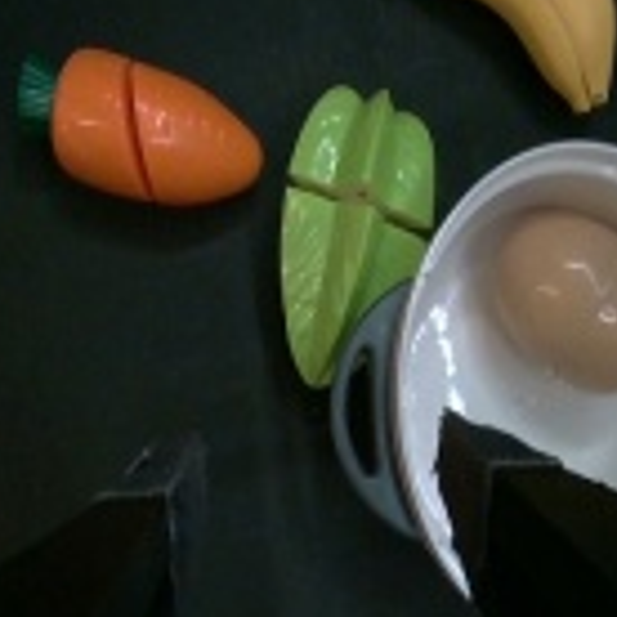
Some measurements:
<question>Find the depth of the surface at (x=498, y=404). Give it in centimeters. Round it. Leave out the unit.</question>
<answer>25</answer>
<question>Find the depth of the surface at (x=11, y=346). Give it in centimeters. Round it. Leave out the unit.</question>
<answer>25</answer>
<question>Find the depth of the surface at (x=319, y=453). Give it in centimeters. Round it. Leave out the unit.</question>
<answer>26</answer>
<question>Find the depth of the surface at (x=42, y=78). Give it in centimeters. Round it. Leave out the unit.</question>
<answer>24</answer>
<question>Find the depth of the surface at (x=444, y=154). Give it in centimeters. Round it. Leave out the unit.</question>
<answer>27</answer>
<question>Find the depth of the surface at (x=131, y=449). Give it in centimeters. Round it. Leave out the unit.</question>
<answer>25</answer>
